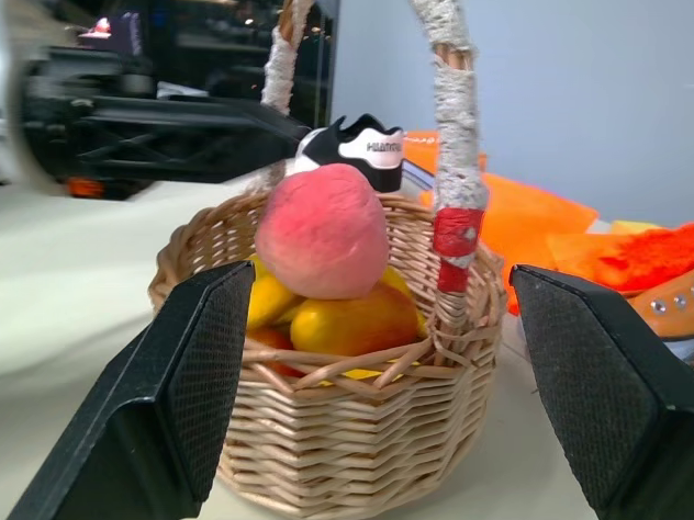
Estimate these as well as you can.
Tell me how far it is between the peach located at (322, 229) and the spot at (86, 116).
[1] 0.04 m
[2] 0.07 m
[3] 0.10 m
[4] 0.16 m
3

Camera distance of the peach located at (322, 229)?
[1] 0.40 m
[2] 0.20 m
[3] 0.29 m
2

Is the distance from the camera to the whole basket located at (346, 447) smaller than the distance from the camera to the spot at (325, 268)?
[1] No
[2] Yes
2

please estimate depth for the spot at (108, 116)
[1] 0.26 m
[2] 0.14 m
2

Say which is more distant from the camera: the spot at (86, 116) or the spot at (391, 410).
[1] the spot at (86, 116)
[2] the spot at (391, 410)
2

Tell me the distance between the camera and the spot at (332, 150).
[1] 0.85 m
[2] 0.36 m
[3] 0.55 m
3

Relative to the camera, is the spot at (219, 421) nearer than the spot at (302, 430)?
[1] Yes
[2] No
1

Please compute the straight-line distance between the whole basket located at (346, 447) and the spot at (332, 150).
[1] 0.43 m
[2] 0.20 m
1

